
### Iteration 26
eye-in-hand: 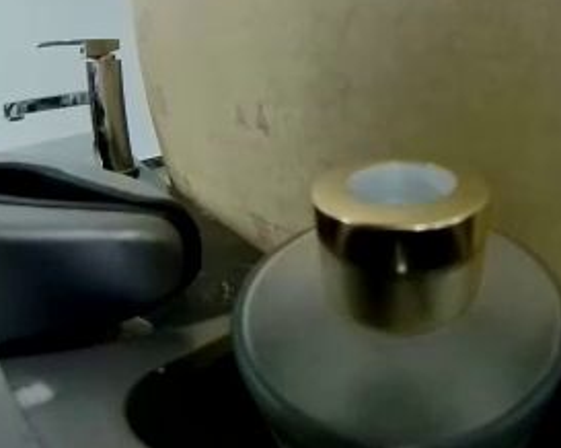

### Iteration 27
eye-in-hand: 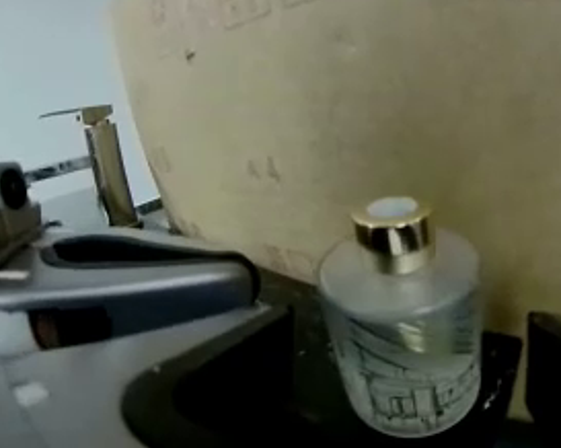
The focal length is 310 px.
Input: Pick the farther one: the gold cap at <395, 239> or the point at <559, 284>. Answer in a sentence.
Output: The point at <559, 284> lies farther out.
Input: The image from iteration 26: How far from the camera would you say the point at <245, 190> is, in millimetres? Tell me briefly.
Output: Looks like 226 mm.
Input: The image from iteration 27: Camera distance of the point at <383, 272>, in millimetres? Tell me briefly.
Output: About 96 mm from the camera.
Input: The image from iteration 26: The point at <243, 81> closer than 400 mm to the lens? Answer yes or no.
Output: Yes
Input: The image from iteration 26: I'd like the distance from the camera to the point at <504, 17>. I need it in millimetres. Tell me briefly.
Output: Roughly 55 mm from the viewpoint.
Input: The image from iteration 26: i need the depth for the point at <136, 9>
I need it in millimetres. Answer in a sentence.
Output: It's 290 mm away.
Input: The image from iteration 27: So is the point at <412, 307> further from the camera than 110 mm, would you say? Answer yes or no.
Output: No
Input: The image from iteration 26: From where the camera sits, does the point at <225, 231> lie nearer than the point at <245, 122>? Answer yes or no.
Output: No
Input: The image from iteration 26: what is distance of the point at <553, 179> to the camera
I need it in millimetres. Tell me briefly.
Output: Close to 66 mm.
